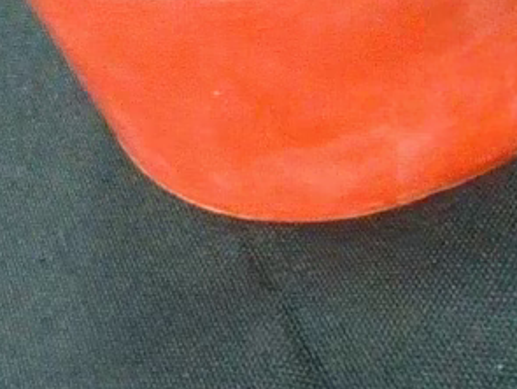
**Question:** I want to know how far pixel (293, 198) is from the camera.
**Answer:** About 6.2 inches

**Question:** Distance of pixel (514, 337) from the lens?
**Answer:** About 5.6 inches

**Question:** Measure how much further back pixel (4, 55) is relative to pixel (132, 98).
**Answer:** About 2.2 inches

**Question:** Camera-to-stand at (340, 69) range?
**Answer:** About 5.3 inches

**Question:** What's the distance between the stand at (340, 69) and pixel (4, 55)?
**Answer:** About 3.7 inches

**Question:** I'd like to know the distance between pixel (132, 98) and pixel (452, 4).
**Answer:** About 1.8 inches

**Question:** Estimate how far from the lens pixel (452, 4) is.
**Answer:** About 5.2 inches

